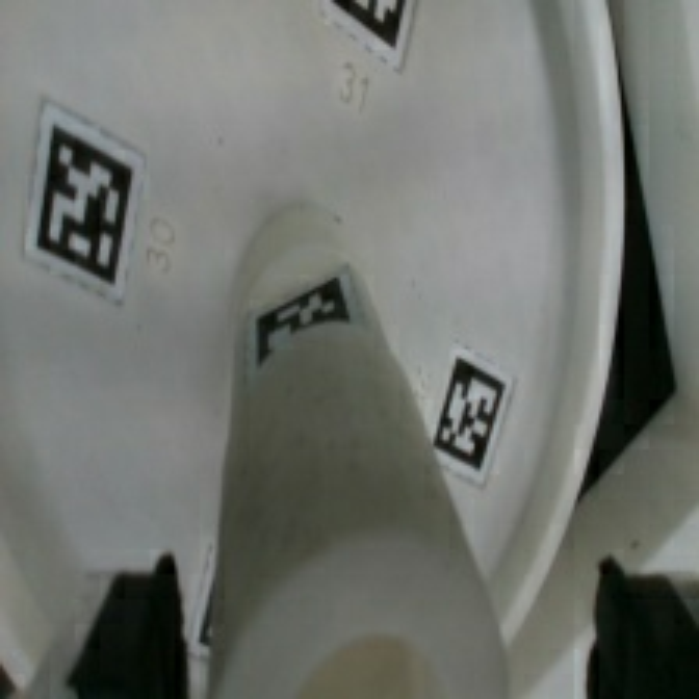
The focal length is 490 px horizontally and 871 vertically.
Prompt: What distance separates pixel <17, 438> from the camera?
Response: ~146 millimetres.

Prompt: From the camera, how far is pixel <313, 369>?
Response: ~92 millimetres.

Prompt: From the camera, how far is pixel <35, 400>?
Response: ~145 millimetres.

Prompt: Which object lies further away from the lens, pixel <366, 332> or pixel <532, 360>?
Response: Pixel <532, 360>.

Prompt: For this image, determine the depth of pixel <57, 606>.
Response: ~159 millimetres.

